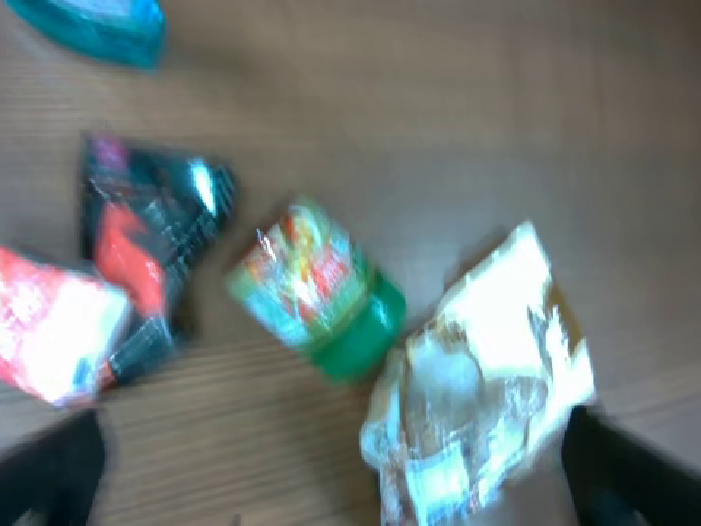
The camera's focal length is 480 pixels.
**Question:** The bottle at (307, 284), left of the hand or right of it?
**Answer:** Left.

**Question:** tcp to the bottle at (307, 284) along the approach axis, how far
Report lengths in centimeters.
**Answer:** 13.8 centimeters.

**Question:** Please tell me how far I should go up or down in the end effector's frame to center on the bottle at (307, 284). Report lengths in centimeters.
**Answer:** Down: 4.1 centimeters.

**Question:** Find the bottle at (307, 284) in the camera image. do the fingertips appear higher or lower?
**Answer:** Lower.

